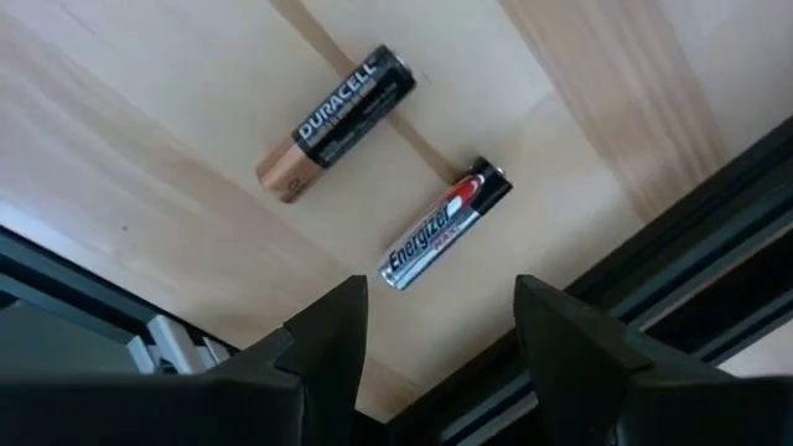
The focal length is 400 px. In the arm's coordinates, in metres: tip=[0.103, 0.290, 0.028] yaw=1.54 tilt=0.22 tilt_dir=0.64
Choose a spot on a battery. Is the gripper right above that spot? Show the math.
Battery: at (472, 197)
Where the gripper would land: (426, 251)
Gap right in the picture ≈ 0.013 m
Gap up in the picture ≈ 0.017 m
Picture right, in the arm's axes = (cos(yaw), sin(yaw)) = (cos(1.54), sin(1.54)) = (0.031, 1.000)
Picture up, in the arm's axes = (-sin(yaw), cos(yaw)) = (-1.000, 0.031)
Move = gap right * picture right + gap up * picture up = 0.013 * (0.031, 1.000) + 0.017 * (-1.000, 0.031) = (-0.017, 0.014) m
New position = tip + move = (0.103, 0.290) + (-0.017, 0.014) = (0.086, 0.304) m
Distance to move = sqrt((-0.017)^2 + 0.014^2) = 0.022 m
Lined up (within 0.02 m)? 0.022 >= 0.02, so no
